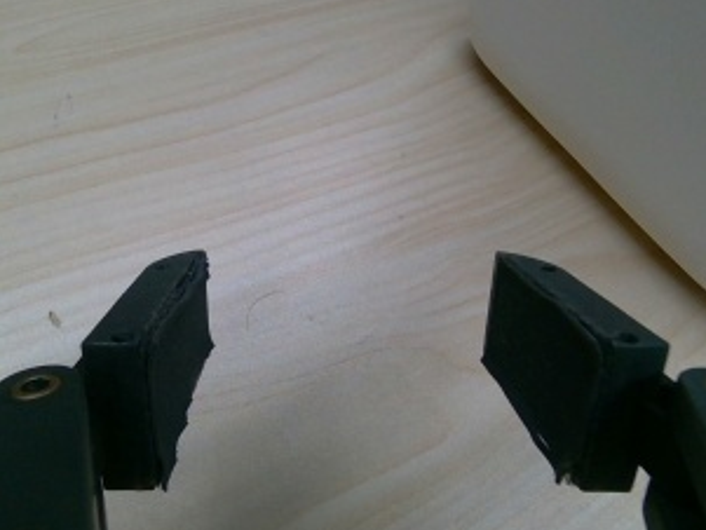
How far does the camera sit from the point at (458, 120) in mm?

193 millimetres

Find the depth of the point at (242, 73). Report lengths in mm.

189 millimetres

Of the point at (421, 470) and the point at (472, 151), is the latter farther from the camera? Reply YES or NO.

YES

